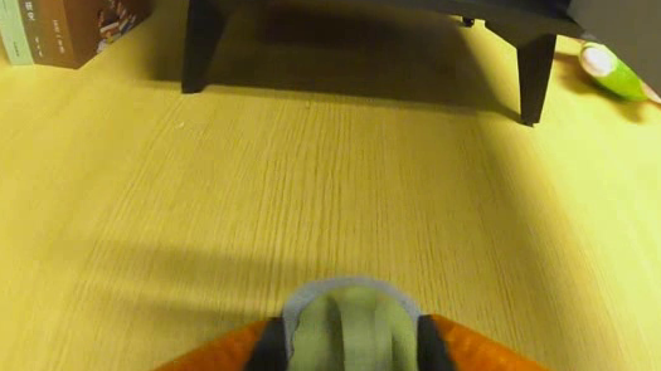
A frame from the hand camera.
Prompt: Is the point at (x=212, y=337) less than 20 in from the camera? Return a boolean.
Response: true

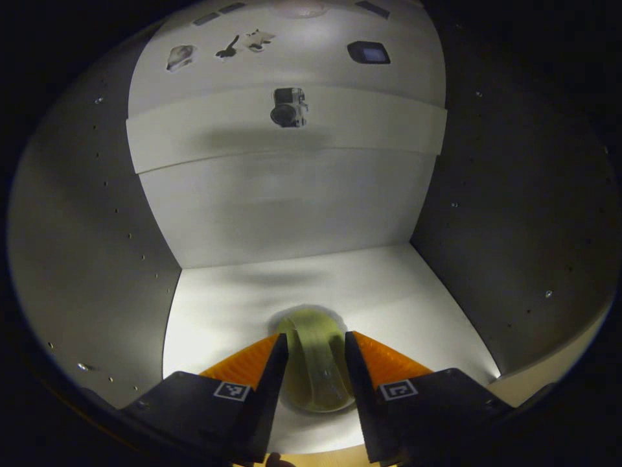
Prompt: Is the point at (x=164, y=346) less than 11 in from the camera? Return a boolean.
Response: true

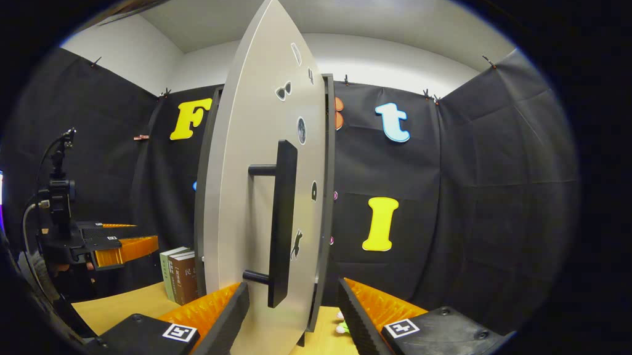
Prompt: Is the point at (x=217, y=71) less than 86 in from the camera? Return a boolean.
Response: true

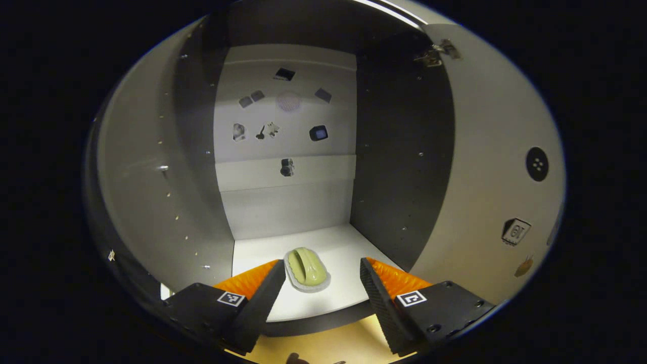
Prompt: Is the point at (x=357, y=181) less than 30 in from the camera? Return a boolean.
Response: true

